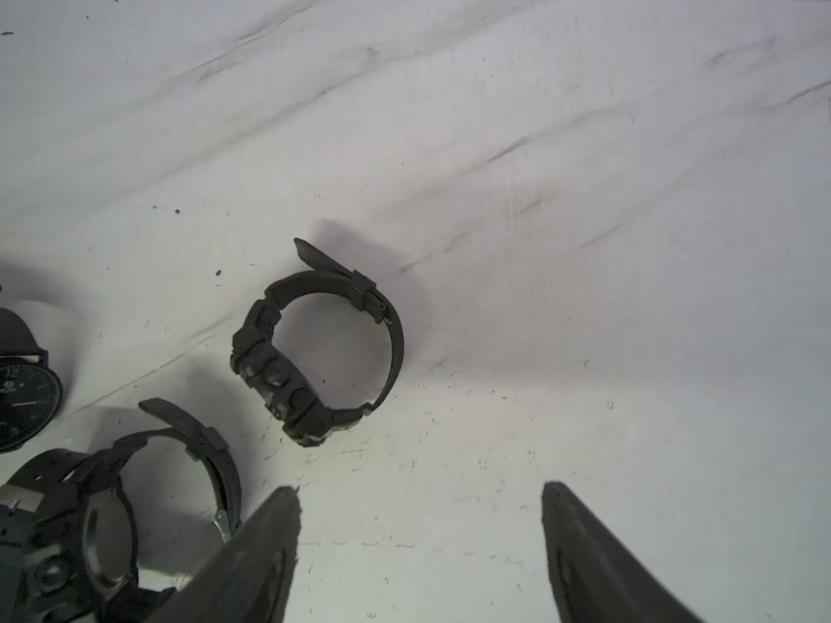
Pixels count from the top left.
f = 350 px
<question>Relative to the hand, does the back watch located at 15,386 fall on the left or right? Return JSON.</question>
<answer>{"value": "left"}</answer>
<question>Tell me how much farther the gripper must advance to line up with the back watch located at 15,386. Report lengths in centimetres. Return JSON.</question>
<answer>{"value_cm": 6.4}</answer>
